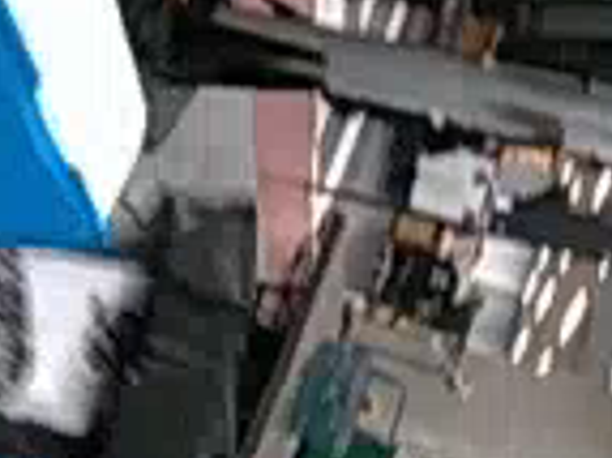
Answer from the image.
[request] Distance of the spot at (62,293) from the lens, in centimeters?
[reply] 28.4
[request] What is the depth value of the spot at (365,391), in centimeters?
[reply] 275.3
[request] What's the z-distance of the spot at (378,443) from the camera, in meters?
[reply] 3.149
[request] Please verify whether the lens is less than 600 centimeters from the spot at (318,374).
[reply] yes
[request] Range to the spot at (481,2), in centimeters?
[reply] 178.1
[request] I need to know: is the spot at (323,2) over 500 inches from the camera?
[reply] no
